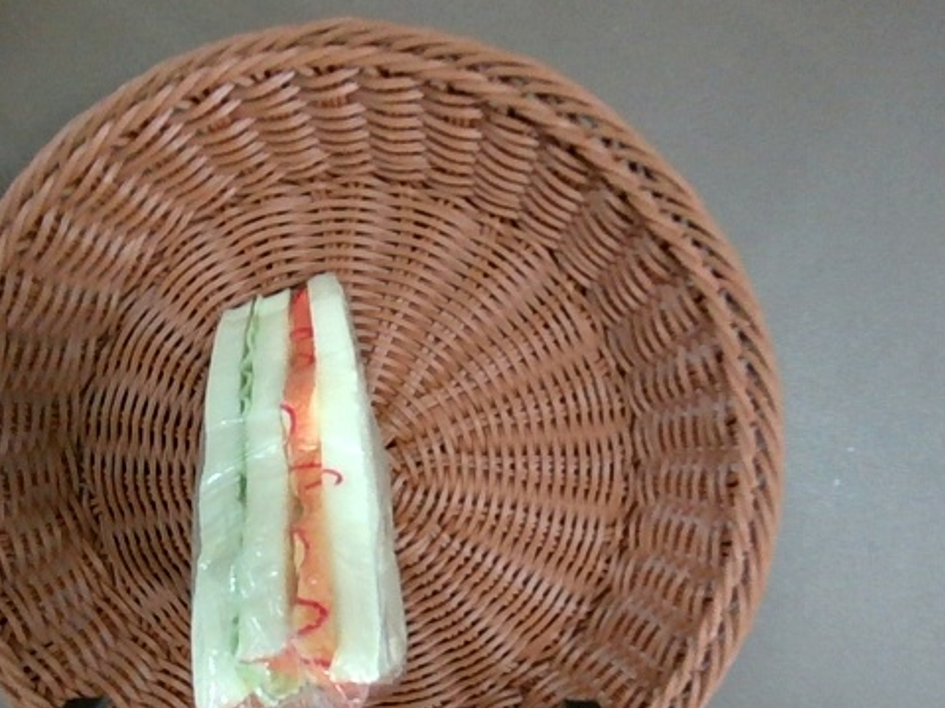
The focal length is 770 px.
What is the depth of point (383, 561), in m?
0.218
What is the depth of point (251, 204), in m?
0.286
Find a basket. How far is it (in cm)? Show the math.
Pixel: (590, 243)
Edge pixels: (3, 687), (702, 211)
Size in pixels = √((702 - 3)² + (687 - 211)²) = 846 px
Actual size ≈ 28.6 cm
Depth = focal length · actual size / size in pixels = 770 · 28.6 / 846 = 26.0 cm
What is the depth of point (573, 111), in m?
0.235
